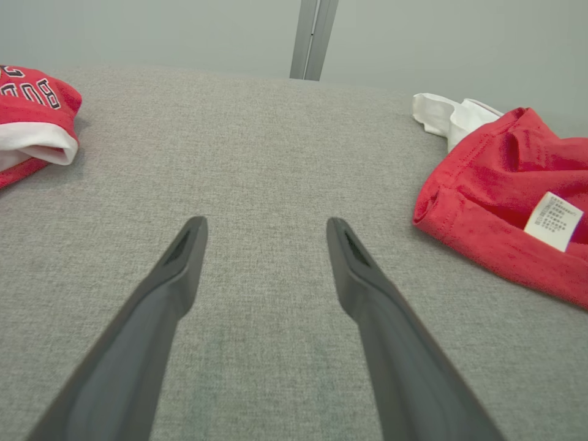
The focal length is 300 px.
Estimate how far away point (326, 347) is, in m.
0.147
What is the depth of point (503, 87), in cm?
71.6
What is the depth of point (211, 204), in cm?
20.1
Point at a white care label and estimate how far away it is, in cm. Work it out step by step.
Position in the image: (555, 216)
Edges: (533, 210), (573, 231)
Size in pixels = sqrt((573 - 533)^2 + (231 - 210)^2) = 45 px
True size ≈ 2.7 cm
Distance from the camera = focal length * true size / size in pixels = 300 * 2.7 / 45 = 18.0 cm
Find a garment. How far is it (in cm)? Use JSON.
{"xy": [512, 163], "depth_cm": 21.6}
